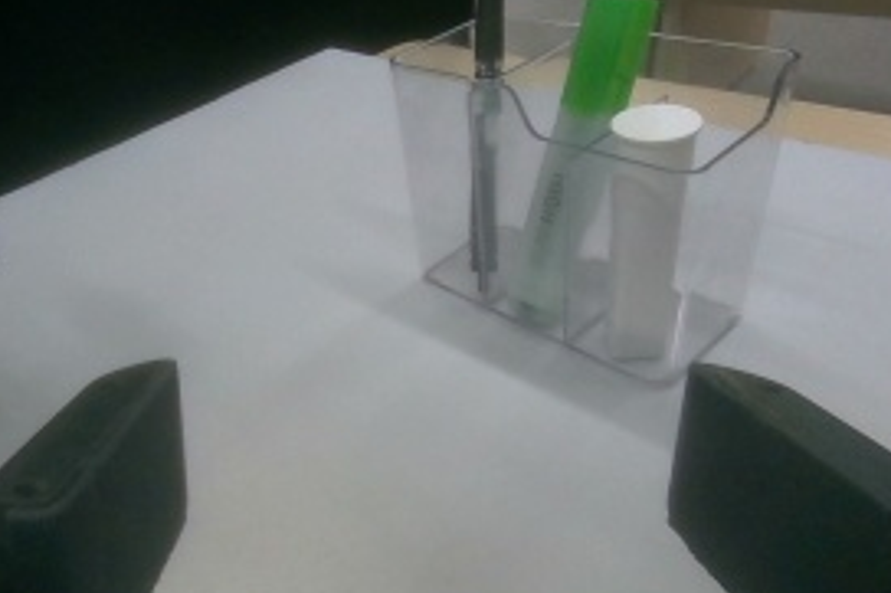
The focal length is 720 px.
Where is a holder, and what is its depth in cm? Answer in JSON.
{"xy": [587, 227], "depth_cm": 24.2}
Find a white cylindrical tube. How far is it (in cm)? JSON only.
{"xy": [656, 129], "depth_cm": 21.6}
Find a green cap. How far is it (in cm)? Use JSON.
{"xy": [620, 14], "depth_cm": 24.7}
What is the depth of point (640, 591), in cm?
20.3
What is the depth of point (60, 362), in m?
0.331
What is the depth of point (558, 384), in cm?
27.0
